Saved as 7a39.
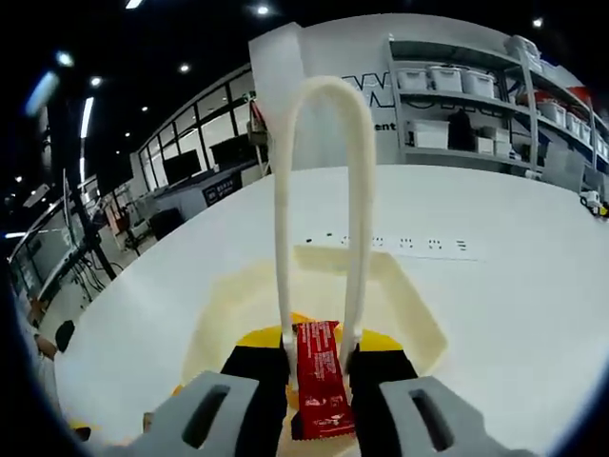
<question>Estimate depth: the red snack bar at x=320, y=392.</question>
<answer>71 millimetres or so.</answer>
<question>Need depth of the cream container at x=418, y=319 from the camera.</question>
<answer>That's 133 millimetres.</answer>
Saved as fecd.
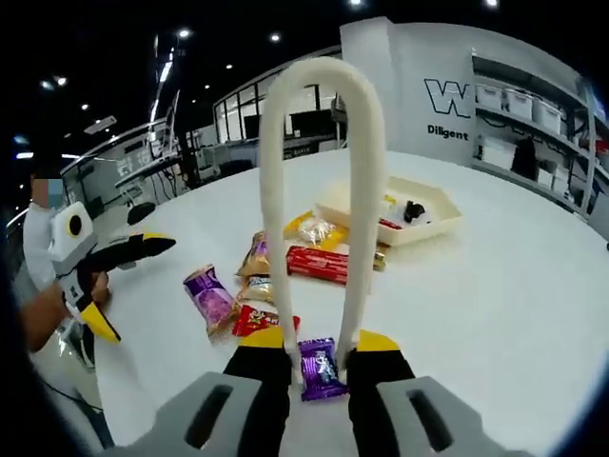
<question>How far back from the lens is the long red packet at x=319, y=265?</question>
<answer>Roughly 182 millimetres from the viewpoint.</answer>
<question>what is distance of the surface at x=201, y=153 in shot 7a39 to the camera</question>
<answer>That's 3400 millimetres.</answer>
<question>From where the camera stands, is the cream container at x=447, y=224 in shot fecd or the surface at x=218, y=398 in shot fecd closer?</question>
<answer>Pretty sure it's the surface at x=218, y=398 in shot fecd.</answer>
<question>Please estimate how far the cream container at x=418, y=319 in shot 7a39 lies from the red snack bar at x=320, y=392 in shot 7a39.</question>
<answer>Just about 101 millimetres.</answer>
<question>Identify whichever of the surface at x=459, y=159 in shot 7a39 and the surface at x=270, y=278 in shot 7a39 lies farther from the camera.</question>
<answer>The surface at x=459, y=159 in shot 7a39 is deeper.</answer>
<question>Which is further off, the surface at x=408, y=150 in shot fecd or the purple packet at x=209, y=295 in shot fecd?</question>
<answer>The more distant is the surface at x=408, y=150 in shot fecd.</answer>
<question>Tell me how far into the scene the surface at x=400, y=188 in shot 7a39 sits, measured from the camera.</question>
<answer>It's 475 millimetres away.</answer>
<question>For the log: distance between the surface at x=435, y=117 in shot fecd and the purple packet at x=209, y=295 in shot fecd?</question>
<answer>Just about 2689 millimetres.</answer>
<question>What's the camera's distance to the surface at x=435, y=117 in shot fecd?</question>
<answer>Maybe 1772 millimetres.</answer>
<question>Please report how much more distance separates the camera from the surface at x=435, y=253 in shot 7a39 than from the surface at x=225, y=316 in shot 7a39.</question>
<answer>Estimated 52 millimetres.</answer>
